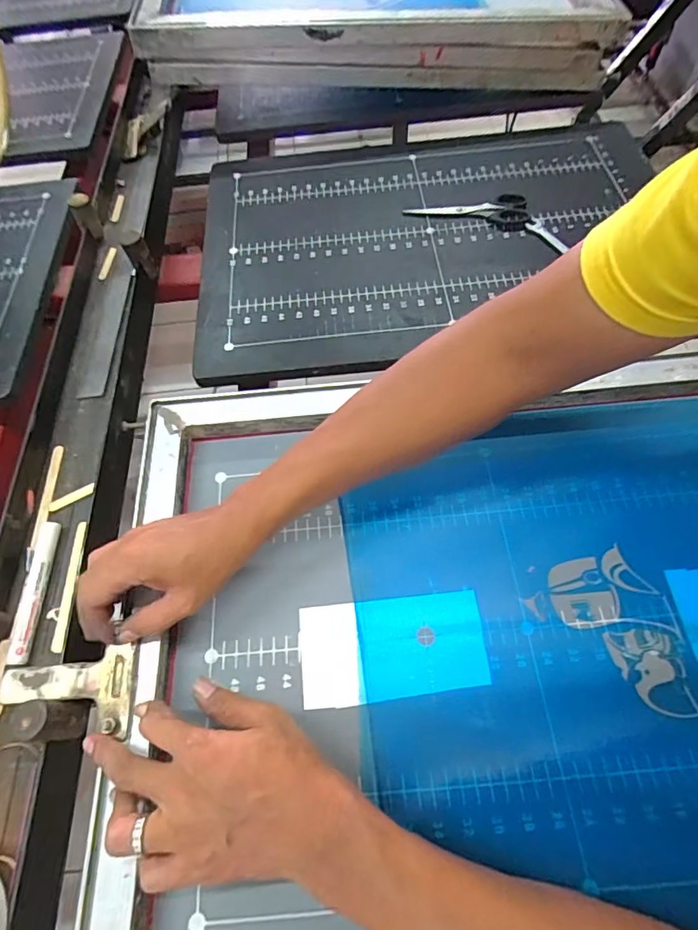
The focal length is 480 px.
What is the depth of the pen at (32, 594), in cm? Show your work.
Opposite edges: (51, 521), (14, 666)
True size across the line of sight: about 12.5 cm
Size in pixels = sqrt((51 - 14)^2 + (666 - 521)^2) = 150 px
Distance from the camera = focal length * true size / size in pixels = 480 * 12.5 / 150 = 40.0 cm
